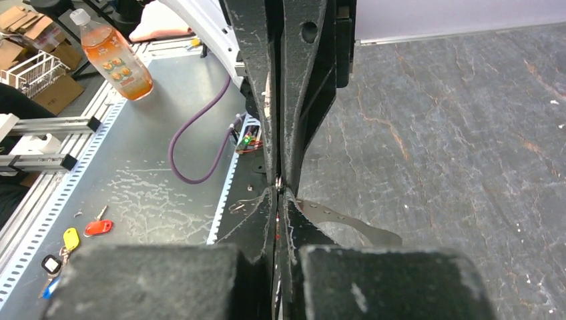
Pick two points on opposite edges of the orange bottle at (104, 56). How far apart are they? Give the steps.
True size ≈ 8.5 cm
Edges: (93, 65), (125, 41)
Size in pixels = √((125 - 93)² + (65 - 41)²) = 40 px
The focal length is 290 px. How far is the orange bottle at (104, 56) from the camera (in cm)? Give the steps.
Depth = focal length × true size / size in pixels = 290 × 8.5 / 40 = 61.6 cm
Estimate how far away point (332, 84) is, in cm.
17.7
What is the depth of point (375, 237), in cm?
39.4
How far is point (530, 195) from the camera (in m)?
0.37
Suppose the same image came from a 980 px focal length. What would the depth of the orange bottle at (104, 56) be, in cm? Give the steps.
Depth = focal length × true size / size in pixels = 980 × 8.5 / 40 = 208.2 cm
